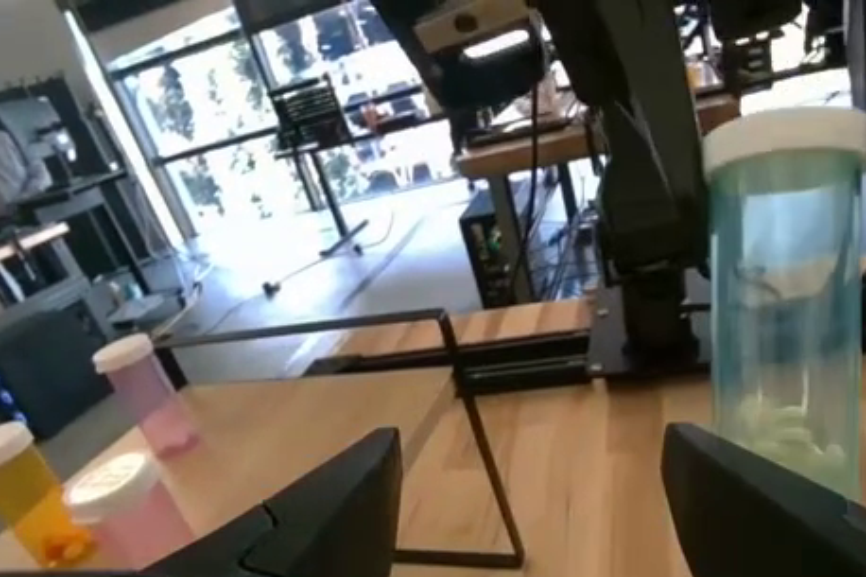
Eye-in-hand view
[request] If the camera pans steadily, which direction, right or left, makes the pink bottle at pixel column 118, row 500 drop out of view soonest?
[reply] Right
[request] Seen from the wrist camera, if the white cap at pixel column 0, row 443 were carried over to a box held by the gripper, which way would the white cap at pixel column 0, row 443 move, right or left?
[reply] Right
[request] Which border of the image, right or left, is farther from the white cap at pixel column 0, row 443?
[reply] Right
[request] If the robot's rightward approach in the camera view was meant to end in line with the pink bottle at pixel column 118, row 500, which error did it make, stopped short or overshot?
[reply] Overshot
